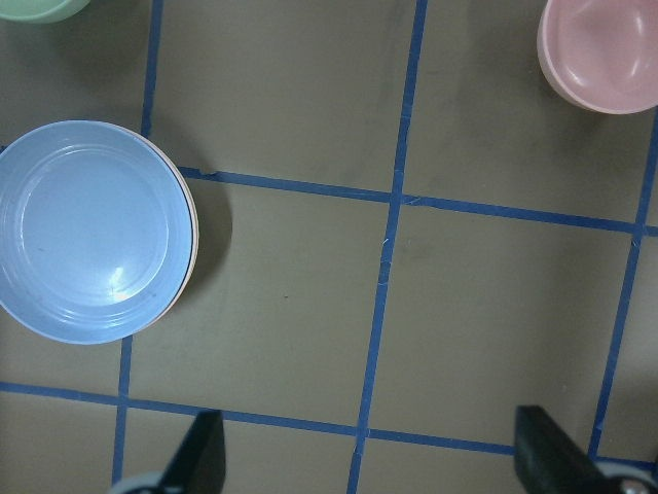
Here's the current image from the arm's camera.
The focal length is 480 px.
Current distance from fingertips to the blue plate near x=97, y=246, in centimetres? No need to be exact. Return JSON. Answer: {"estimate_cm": 39}
